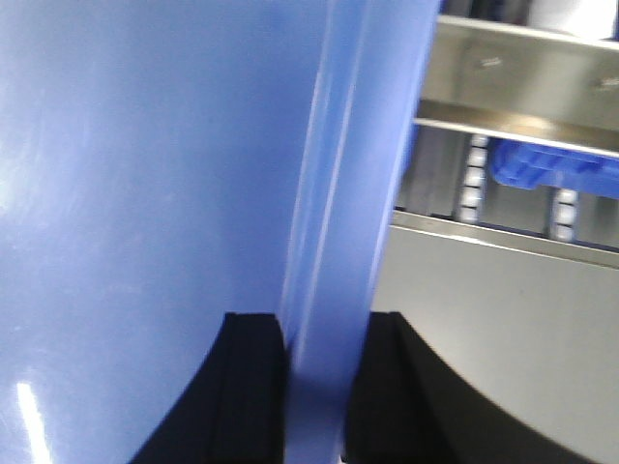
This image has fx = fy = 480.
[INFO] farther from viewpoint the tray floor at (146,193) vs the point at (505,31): point at (505,31)
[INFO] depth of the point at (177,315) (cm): 17.5
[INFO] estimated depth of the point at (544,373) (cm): 95.6
